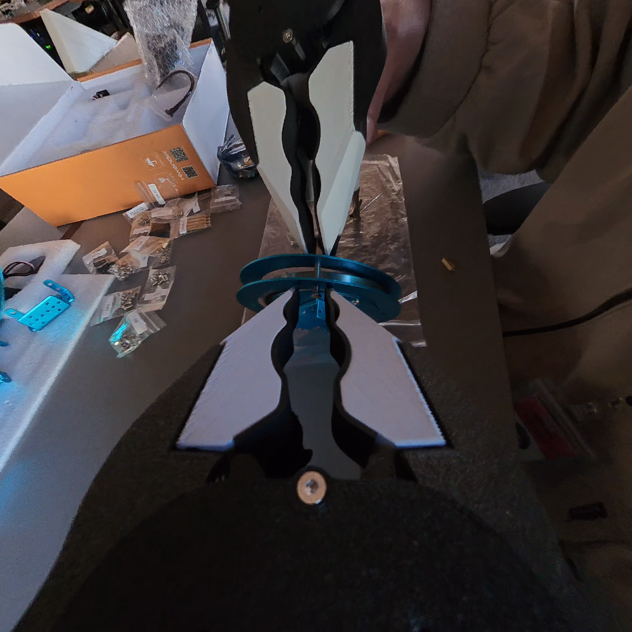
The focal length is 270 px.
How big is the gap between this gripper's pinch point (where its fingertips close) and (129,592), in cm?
12.9

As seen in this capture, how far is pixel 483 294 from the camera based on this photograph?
0.246 m

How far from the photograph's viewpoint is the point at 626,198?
187 millimetres

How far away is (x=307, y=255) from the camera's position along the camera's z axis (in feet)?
0.472

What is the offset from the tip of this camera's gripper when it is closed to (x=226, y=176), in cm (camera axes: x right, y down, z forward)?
(-13.9, -20.4, 26.3)

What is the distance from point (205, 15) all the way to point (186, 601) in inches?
98.12

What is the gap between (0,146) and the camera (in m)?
0.410

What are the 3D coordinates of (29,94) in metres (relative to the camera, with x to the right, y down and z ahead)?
(-0.540, -0.418, 0.500)

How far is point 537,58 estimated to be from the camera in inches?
8.48

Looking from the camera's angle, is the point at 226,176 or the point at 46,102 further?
the point at 46,102

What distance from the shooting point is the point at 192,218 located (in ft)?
1.219

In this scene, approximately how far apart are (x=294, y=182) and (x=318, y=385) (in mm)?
160

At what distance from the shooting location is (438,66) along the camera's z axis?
0.210m

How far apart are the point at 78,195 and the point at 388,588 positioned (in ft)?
1.806

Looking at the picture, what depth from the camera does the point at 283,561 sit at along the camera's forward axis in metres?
0.042

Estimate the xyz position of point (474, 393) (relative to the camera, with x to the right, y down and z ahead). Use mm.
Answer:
(124, 61, 207)

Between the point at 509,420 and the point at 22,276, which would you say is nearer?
the point at 509,420

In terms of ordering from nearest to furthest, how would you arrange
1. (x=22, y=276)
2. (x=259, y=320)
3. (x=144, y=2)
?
(x=259, y=320) → (x=22, y=276) → (x=144, y=2)

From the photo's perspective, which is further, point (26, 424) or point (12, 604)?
point (26, 424)

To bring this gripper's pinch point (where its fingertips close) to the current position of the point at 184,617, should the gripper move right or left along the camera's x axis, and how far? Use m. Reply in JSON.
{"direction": "left", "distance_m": 0.019}

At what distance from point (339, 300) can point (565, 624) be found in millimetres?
101

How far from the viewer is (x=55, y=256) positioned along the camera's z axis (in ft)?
1.174

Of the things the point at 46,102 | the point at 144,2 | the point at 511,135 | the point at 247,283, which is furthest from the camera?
the point at 46,102

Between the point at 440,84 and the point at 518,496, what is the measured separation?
0.949ft

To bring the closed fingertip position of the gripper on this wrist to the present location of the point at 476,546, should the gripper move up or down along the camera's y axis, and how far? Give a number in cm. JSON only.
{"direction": "down", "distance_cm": 5.3}

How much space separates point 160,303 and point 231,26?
0.256 metres

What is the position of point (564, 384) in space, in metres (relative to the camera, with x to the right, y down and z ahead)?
(0.208, 0.057, 0.222)
